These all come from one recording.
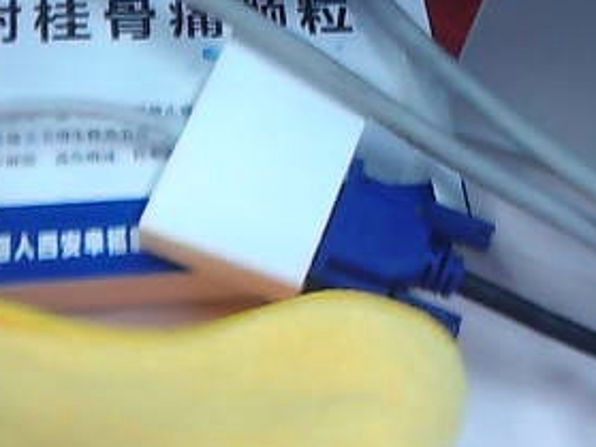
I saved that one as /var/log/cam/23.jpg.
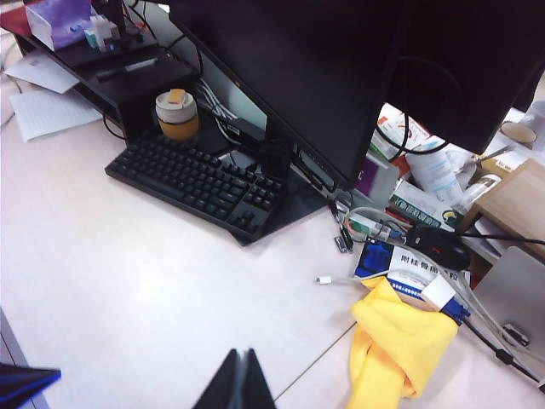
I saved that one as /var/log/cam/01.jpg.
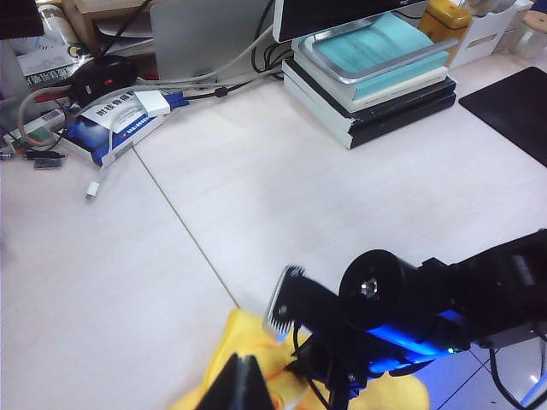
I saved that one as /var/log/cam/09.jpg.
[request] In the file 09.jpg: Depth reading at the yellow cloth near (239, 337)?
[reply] Approximately 17.7 inches.
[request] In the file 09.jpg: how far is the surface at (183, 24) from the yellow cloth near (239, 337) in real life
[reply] About 19.9 inches, straight-line.
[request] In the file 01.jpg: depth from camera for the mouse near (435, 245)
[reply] I'd say 27.0 inches.
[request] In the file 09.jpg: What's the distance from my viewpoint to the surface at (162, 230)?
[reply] I'd say 21.3 inches.
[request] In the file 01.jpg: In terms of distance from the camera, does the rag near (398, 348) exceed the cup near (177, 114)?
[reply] No
